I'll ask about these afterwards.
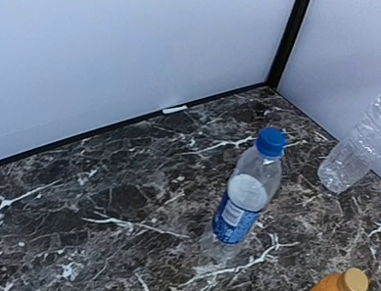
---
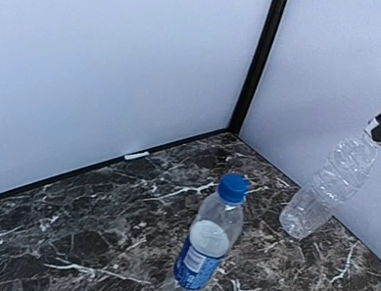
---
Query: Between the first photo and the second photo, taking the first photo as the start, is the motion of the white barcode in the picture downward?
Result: yes
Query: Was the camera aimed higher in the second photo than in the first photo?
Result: yes
